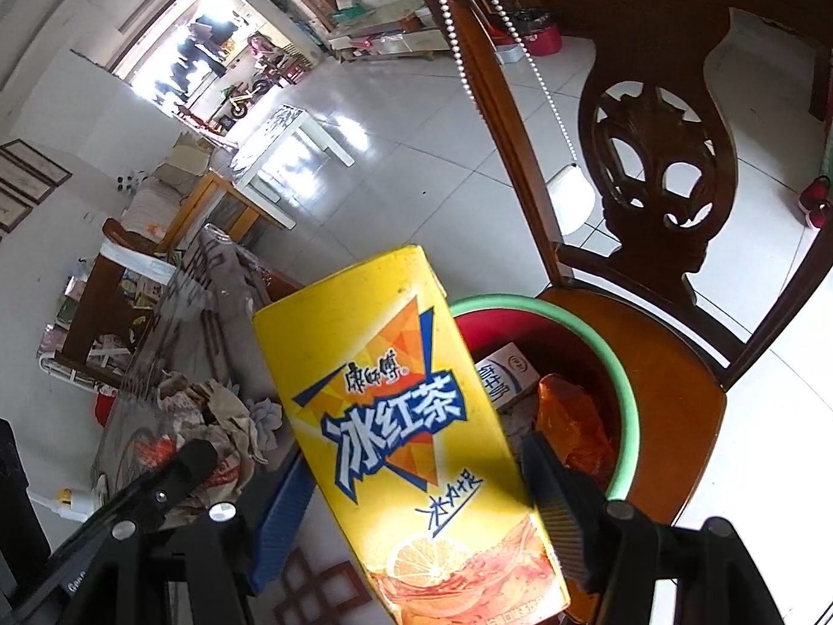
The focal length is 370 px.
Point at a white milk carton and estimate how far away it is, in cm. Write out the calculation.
Position in the image: (505, 375)
Edges: (494, 352), (519, 396)
Apparent span = √((519 - 494)² + (396 - 352)²) = 51 px
Physical span ≈ 5.2 cm
Depth = focal length · physical span / apparent span = 370 · 5.2 / 51 = 37.7 cm
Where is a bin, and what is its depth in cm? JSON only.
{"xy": [625, 386], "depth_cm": 23.7}
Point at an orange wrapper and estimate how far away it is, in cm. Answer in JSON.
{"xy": [575, 422], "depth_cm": 28.9}
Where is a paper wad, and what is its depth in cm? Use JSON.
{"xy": [214, 410], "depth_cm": 16.4}
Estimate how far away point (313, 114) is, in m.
2.67
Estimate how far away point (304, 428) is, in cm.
9.9
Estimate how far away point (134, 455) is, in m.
0.51
